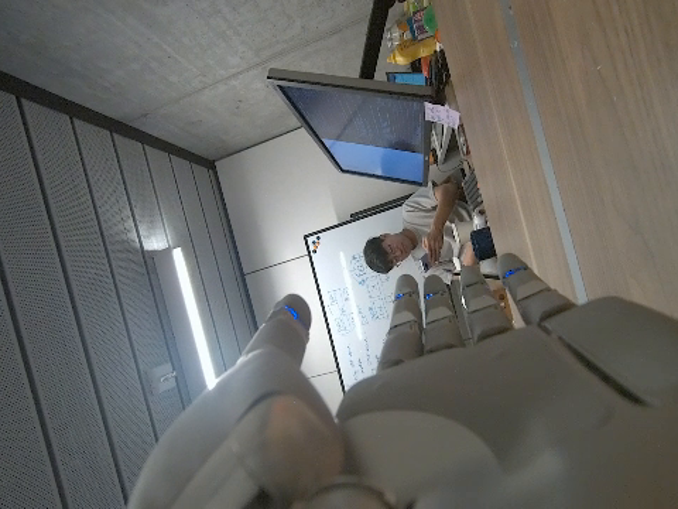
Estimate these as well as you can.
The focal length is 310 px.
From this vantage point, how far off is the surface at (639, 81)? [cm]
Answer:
15.1
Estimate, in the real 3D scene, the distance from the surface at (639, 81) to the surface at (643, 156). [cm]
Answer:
3.5
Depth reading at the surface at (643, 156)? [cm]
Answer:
15.8
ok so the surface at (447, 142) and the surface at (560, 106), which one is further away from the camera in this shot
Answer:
surface at (447, 142)
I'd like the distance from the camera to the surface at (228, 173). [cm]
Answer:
262.7
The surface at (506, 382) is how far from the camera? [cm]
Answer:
5.9
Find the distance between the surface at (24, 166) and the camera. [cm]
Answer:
139.7
